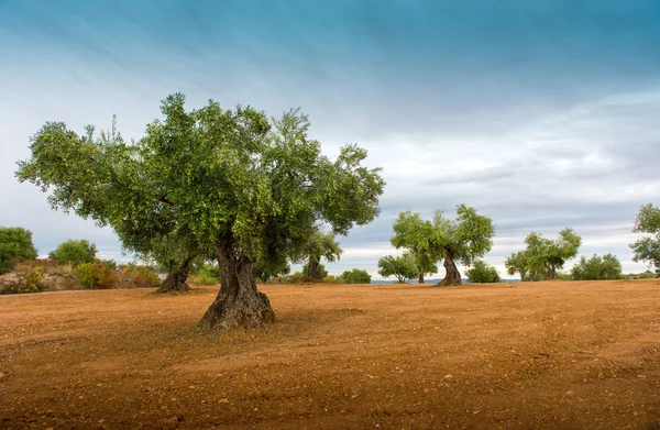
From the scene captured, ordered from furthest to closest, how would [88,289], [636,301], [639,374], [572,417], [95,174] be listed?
[88,289]
[636,301]
[95,174]
[639,374]
[572,417]

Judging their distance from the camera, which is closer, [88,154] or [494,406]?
[494,406]

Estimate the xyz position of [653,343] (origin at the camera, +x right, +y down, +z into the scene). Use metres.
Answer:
(7.69, 3.05, 9.35)

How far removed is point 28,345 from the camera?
11805mm

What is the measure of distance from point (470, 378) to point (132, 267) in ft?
169

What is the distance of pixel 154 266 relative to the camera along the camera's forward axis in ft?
120

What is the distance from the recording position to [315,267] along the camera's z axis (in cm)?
5266

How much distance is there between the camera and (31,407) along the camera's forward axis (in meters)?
6.67

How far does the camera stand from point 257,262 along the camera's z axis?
46.2 feet

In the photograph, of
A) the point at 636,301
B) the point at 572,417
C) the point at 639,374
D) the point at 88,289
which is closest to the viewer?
the point at 572,417

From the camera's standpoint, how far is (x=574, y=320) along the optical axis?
12.9 meters

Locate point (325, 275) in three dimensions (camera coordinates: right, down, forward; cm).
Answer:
(-73, 887, 5778)

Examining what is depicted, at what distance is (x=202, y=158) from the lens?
11.4 m

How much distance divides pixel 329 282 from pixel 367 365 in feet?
147

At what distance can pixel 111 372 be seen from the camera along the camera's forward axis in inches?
339

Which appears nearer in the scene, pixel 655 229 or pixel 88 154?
pixel 88 154

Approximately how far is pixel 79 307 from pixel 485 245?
3173 cm

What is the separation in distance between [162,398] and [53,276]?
4136 cm

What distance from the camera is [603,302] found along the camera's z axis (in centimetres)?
1686

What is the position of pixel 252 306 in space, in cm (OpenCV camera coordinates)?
(-259, 305, 1319)

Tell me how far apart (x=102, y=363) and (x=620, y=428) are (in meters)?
10.2

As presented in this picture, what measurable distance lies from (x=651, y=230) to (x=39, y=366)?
5161cm

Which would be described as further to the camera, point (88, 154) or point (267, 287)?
point (267, 287)
